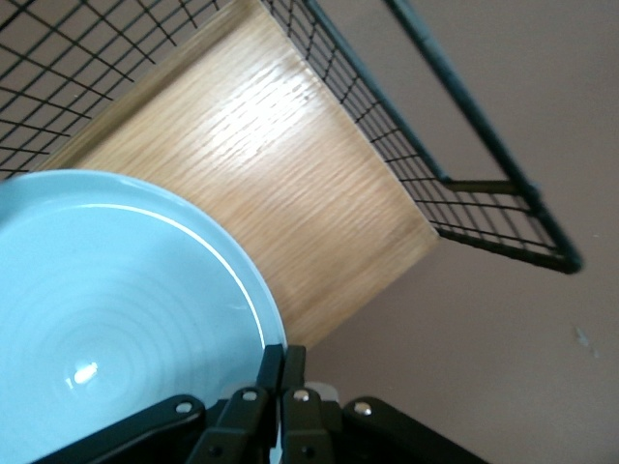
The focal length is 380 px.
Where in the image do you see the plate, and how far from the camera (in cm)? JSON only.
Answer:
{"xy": [117, 309], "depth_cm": 17.1}

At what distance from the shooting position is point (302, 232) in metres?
0.18

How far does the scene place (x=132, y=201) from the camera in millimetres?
165

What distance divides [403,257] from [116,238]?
136mm

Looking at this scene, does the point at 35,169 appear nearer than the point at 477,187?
No

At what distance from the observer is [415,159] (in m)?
0.34

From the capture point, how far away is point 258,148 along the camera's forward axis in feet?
0.58

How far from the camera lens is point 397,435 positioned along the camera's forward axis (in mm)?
98

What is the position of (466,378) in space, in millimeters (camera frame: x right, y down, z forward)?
(156, 146, 374)

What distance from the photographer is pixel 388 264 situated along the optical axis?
18.9 cm

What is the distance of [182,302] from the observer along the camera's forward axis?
0.17 metres

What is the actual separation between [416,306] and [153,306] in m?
0.26

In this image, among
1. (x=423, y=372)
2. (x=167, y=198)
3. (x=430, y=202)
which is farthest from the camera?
(x=423, y=372)

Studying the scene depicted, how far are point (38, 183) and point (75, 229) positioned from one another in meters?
0.02

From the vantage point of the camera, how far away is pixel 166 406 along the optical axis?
0.11 meters

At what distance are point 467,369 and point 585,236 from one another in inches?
6.92

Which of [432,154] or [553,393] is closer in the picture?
[432,154]

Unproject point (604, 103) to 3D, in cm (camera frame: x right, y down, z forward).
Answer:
(27.6, -12.2, 35.0)
